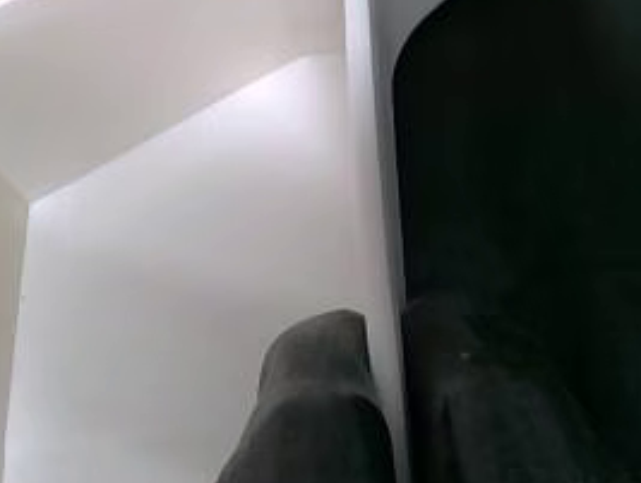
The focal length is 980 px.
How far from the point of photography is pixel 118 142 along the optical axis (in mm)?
150

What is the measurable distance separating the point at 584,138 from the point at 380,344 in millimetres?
54

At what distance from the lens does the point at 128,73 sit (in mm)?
141

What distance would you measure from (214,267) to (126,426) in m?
0.025

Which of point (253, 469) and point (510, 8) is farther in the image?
point (510, 8)

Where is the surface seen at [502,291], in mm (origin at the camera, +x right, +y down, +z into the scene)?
(22, 6, 117)

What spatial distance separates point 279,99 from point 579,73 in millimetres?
44

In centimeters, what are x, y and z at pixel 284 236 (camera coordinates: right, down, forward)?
(-0.5, -0.1, 13.6)

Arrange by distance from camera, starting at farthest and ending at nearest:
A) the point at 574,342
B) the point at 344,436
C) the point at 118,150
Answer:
the point at 118,150 → the point at 574,342 → the point at 344,436

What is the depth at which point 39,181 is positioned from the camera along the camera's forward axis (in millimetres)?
150

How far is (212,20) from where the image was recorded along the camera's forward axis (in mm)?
138

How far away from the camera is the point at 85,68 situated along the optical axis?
0.451 ft

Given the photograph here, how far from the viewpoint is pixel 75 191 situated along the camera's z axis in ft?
0.496

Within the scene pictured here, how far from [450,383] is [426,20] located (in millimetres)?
75

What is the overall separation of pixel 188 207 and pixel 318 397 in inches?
3.08

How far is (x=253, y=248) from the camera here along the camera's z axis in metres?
0.137

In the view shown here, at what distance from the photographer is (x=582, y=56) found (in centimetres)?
12.9

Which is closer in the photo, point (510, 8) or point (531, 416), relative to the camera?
point (531, 416)

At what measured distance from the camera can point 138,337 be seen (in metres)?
0.135

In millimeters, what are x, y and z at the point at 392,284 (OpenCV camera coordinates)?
(7, 4, 95)

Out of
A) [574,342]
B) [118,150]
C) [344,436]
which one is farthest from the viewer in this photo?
[118,150]

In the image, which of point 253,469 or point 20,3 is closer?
point 253,469

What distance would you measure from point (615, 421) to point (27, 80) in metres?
0.089
